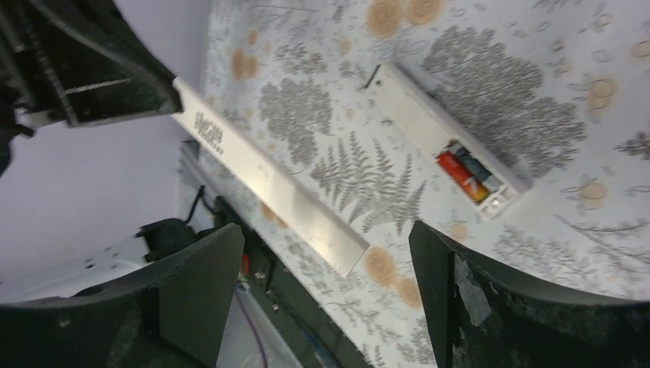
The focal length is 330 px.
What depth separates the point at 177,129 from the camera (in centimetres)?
72.4

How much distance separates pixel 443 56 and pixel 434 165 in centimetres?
8.6

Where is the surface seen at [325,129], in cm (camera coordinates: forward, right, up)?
(37.3, -0.3, 6.5)

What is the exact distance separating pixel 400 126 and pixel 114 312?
0.240m

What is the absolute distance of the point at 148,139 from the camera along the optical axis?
2.279 ft

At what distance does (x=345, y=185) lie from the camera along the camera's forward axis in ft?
1.182

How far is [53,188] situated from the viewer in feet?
2.043

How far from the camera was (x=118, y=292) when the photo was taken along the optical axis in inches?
2.80

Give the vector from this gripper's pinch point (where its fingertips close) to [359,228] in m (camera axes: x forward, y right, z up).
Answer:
(0.204, 0.034, -0.025)

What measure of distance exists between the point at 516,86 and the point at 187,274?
23.0cm

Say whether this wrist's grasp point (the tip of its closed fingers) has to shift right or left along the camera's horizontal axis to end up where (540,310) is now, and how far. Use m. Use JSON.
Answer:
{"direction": "right", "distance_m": 0.038}

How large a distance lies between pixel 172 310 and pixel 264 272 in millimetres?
444

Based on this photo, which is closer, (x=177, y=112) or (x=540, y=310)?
(x=540, y=310)

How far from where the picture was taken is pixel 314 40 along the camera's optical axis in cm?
36.5

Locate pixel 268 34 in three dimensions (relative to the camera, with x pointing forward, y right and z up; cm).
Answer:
(42.9, -7.7, 20.0)

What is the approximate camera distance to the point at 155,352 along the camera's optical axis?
0.244 feet

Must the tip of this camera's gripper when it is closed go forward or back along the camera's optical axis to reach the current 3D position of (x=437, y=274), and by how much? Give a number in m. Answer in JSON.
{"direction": "back", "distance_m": 0.037}

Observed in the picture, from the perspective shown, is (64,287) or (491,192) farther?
(64,287)

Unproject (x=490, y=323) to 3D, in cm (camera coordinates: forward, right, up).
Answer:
(7.5, 3.7, -3.1)

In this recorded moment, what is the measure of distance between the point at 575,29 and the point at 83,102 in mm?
310

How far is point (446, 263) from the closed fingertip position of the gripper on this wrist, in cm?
6.0

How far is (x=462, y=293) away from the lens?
91 millimetres

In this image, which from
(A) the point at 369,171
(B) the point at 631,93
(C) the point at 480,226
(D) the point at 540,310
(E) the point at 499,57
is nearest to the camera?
(D) the point at 540,310

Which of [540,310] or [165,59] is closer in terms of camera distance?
[540,310]

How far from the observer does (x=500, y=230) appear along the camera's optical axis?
243 mm

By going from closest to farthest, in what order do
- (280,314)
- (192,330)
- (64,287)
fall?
1. (192,330)
2. (64,287)
3. (280,314)

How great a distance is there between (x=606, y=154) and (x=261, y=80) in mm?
390
